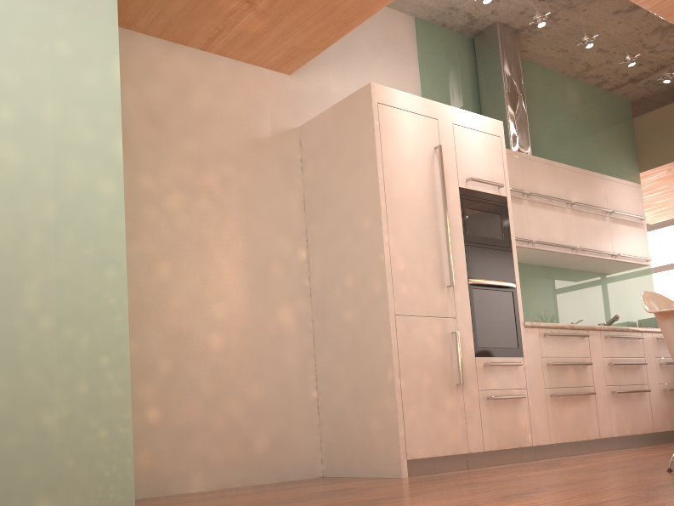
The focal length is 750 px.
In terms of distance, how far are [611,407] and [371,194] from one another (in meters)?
2.47

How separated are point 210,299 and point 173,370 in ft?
1.57

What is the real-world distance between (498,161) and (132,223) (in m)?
2.45

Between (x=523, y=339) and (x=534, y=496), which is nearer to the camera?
(x=534, y=496)

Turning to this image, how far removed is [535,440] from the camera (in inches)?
186

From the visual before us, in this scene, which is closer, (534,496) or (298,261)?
(534,496)

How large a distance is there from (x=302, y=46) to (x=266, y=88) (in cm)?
38

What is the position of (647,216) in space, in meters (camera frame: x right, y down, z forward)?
(3.84, -0.44, 9.42)

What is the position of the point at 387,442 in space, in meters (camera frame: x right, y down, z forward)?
(0.28, 1.05, 4.10)

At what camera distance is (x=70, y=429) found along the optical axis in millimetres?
2137

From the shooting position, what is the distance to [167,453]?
3.94 meters

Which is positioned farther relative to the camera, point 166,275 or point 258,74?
point 258,74

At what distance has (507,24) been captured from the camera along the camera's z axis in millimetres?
6239

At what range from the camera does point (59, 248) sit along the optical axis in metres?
2.25

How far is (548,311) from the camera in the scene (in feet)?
20.6

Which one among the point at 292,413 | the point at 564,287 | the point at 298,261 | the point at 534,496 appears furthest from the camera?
the point at 564,287

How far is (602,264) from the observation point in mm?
6530

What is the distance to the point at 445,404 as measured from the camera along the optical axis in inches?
169

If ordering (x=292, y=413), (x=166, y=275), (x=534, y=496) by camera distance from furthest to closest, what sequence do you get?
(x=292, y=413) > (x=166, y=275) > (x=534, y=496)

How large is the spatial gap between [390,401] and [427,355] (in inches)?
14.7

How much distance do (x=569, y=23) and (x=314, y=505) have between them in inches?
192

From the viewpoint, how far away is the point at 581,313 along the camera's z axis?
657cm

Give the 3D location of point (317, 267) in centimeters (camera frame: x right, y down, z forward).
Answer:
(-12, 9, 476)
